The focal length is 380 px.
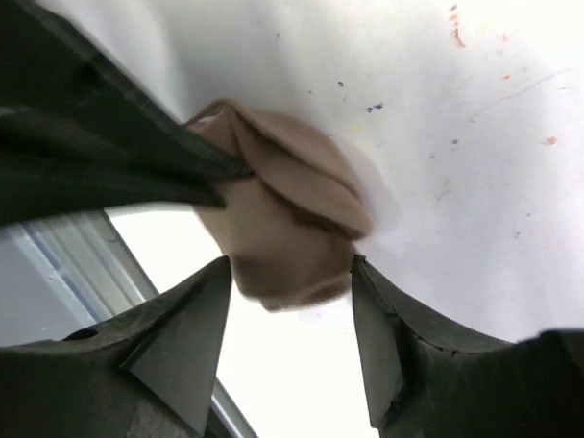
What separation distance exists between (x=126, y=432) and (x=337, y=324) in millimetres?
154

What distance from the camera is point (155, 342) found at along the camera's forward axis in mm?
77

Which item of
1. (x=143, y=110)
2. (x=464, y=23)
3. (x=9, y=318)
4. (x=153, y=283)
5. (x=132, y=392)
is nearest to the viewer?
(x=132, y=392)

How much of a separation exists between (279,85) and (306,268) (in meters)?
0.076

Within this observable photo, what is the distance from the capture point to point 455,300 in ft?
0.577

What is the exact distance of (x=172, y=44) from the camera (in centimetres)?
16.5

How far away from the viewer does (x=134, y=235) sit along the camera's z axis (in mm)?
239

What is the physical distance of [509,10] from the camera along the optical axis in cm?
11.6

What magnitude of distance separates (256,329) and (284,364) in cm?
3.2

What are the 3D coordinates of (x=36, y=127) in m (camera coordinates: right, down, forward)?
(-0.049, -0.018, 0.074)

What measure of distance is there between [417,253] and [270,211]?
0.073m

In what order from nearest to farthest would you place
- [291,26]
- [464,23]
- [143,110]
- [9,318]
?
1. [143,110]
2. [464,23]
3. [291,26]
4. [9,318]

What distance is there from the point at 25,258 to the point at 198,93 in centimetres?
22.3

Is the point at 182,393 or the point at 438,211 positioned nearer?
the point at 182,393

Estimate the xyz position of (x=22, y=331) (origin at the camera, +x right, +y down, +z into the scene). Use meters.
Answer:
(-0.258, 0.108, 0.365)

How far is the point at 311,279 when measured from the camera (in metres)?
0.151

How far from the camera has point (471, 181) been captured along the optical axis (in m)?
0.146

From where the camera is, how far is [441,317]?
8.8 centimetres

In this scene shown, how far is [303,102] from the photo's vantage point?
15.6 centimetres

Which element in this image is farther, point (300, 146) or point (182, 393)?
point (300, 146)

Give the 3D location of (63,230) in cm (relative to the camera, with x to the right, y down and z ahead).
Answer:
(-15.6, 0.8, 26.1)

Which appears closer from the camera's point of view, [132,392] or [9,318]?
[132,392]

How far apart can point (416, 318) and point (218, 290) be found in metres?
0.070
